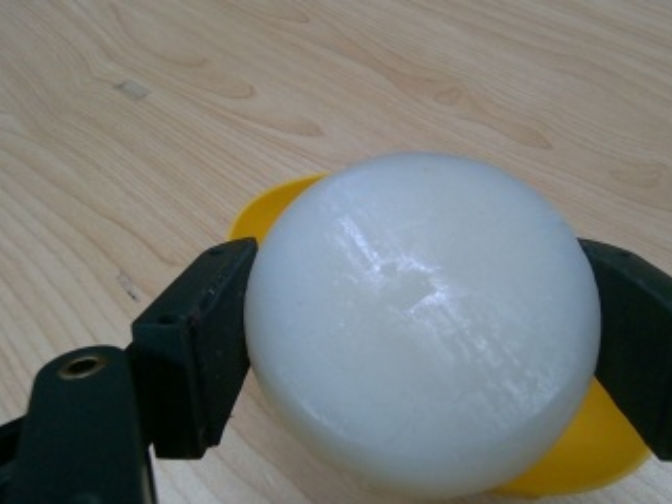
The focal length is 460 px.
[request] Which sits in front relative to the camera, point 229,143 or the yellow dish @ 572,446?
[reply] the yellow dish @ 572,446
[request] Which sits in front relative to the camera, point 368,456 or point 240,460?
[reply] point 368,456
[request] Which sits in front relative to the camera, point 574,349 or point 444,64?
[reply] point 574,349
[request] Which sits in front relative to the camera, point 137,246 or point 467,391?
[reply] point 467,391
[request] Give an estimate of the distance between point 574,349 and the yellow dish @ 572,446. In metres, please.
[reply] 0.047 metres
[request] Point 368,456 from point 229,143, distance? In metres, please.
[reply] 0.199 metres
